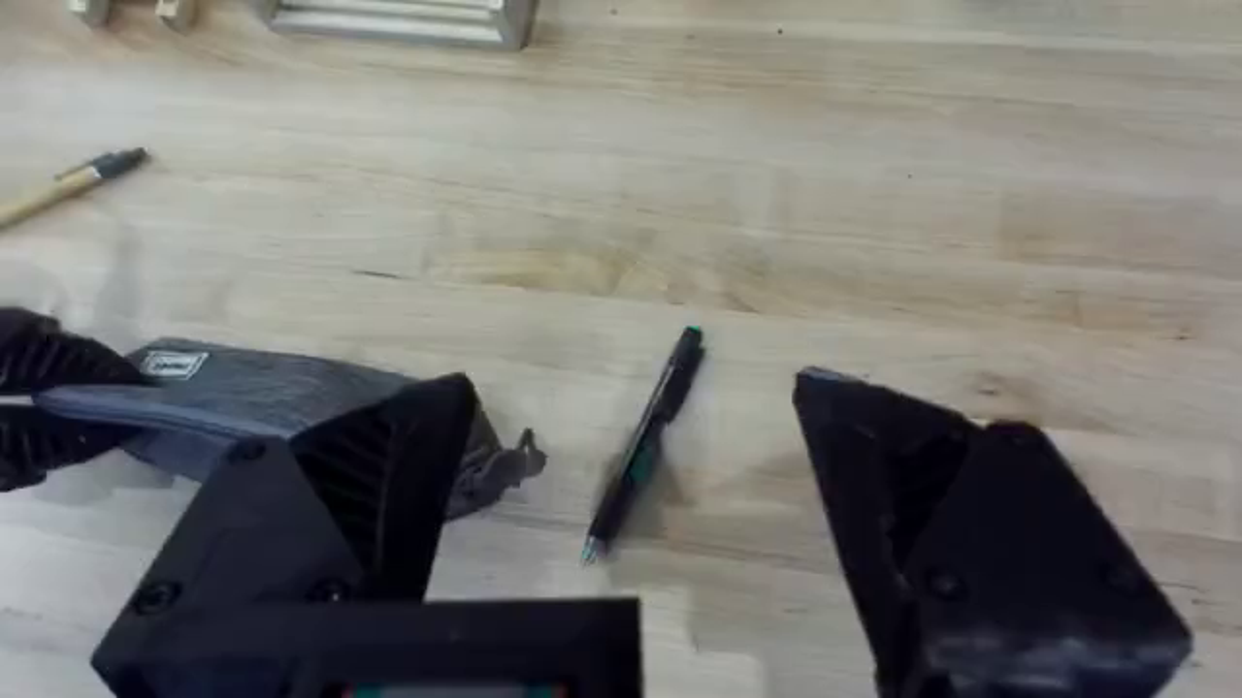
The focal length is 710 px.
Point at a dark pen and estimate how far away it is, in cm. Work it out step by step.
Location: (647, 441)
Edges: (590, 563), (701, 333)
Span in the image = sqrt((701 - 590)**2 + (563 - 333)**2) = 255 px
True span ~ 14.0 cm
Distance from the camera = focal length * true span / span in the image = 710 * 14.0 / 255 = 39.0 cm
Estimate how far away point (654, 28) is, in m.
0.456
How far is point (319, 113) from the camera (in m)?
0.472
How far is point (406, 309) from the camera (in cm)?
43.3
